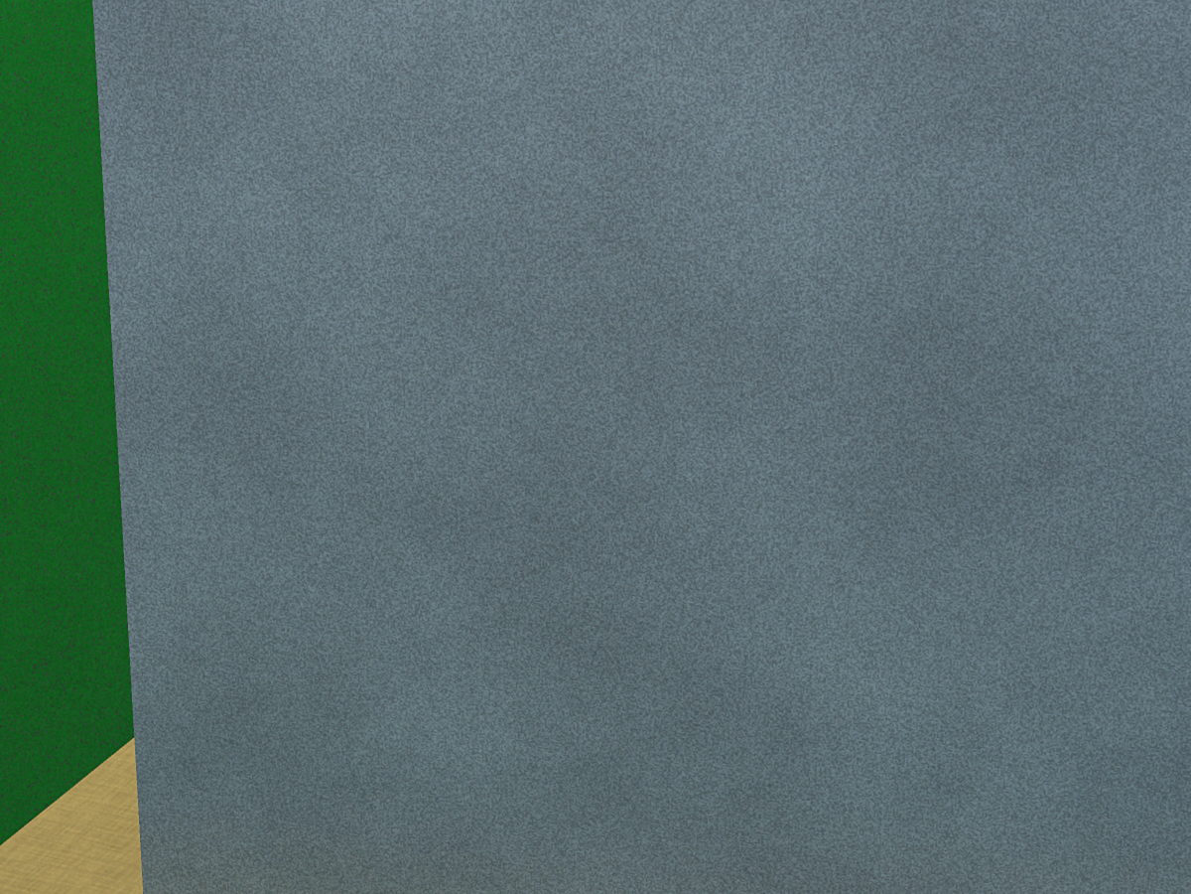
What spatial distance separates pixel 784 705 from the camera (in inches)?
25.19

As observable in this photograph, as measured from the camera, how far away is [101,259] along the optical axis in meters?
1.602

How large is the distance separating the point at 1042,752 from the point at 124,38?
22.1cm

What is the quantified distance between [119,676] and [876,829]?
107.9cm

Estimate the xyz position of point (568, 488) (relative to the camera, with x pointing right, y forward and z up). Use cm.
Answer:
(-0.5, 63.6, -0.8)

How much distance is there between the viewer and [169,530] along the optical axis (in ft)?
2.182

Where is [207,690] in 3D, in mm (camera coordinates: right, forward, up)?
(-79, 676, -50)

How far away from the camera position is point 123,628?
1.677 meters

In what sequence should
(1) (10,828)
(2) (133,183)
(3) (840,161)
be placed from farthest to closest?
(1) (10,828)
(2) (133,183)
(3) (840,161)

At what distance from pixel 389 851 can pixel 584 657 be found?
6.5 centimetres

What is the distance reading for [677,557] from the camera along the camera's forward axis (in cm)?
63.5

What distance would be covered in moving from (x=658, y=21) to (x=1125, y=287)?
9.6 centimetres

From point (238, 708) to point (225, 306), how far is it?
87 millimetres

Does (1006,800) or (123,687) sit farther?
(123,687)

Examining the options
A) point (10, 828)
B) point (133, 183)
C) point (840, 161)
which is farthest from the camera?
point (10, 828)

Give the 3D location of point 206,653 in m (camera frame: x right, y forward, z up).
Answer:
(-0.079, 0.673, -0.042)

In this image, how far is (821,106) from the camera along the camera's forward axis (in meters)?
0.594

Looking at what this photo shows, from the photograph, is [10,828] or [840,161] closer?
[840,161]

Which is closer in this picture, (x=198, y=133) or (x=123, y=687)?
(x=198, y=133)

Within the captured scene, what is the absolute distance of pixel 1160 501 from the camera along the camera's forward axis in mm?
603

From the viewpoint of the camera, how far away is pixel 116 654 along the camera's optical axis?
167.4 centimetres

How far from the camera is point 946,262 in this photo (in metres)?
0.598

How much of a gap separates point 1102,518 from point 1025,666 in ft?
0.112
